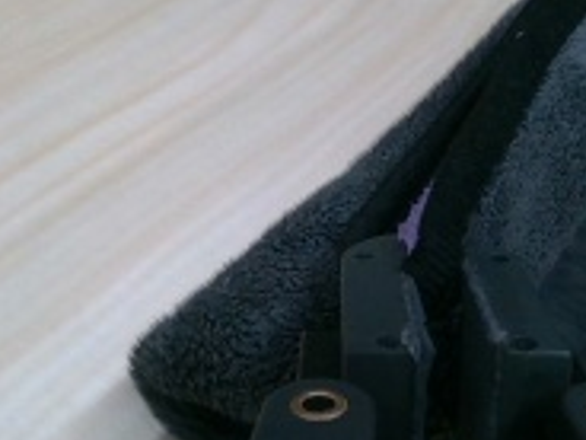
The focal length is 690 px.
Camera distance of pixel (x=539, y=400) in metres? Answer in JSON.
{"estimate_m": 0.072}
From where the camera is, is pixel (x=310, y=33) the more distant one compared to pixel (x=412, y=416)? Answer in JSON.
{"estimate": true}
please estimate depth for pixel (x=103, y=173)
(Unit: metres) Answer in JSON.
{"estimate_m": 0.231}
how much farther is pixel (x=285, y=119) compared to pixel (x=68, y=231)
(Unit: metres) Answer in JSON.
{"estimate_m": 0.037}
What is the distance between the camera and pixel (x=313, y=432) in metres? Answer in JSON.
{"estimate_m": 0.065}
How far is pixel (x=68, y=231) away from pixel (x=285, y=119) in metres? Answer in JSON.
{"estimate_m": 0.084}
